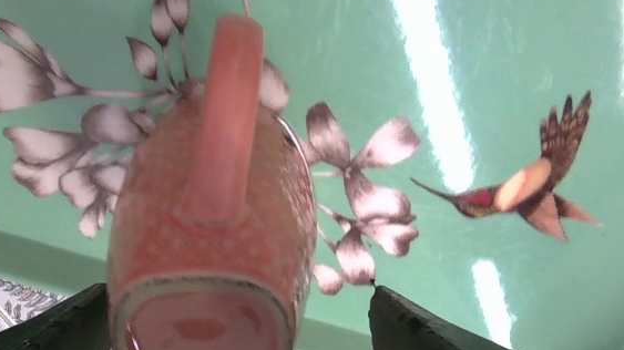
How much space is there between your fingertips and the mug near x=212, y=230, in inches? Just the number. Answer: 1.8
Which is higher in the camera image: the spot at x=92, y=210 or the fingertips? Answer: the spot at x=92, y=210
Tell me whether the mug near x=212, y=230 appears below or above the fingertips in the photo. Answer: above
